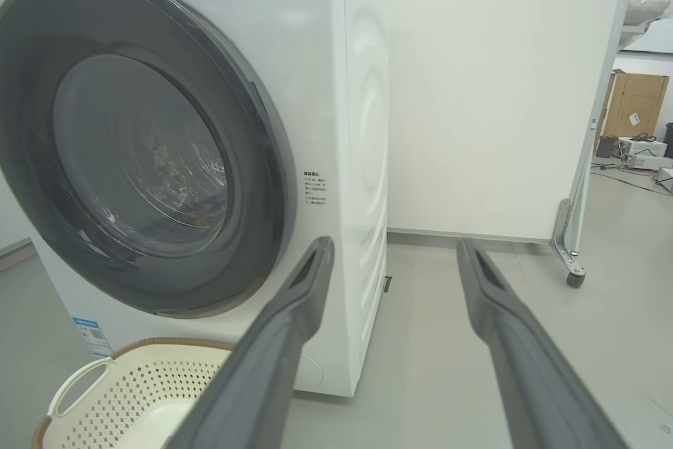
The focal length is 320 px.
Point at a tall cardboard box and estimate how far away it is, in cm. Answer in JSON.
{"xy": [636, 92], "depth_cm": 236.5}
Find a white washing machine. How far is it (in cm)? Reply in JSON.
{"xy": [206, 93], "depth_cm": 33.7}
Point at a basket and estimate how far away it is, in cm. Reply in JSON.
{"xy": [125, 414], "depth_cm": 53.3}
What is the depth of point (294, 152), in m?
0.39
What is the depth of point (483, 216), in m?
1.05
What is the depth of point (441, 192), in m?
1.02
